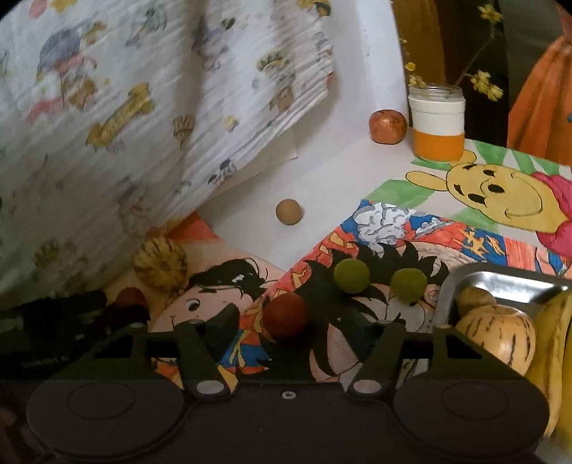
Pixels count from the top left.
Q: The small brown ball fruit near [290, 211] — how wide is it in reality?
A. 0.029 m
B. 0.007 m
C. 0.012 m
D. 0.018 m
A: A.
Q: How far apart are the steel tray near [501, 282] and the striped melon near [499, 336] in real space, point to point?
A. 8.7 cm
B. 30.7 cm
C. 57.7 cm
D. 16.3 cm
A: A.
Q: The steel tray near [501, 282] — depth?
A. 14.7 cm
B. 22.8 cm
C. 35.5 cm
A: A.
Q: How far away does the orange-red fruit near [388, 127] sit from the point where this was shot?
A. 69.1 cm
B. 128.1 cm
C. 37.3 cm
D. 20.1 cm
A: C.
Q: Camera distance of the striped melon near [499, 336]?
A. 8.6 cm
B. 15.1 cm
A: A.
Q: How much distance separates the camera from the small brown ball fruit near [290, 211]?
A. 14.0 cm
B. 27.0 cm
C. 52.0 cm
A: B.
